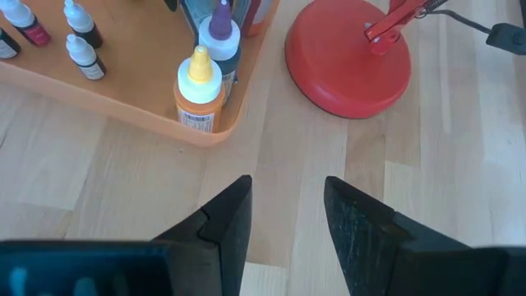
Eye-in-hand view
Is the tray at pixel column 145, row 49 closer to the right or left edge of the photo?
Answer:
left
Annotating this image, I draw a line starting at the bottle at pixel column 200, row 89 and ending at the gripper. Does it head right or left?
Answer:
right
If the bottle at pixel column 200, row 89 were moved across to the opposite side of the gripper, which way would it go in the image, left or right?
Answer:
right
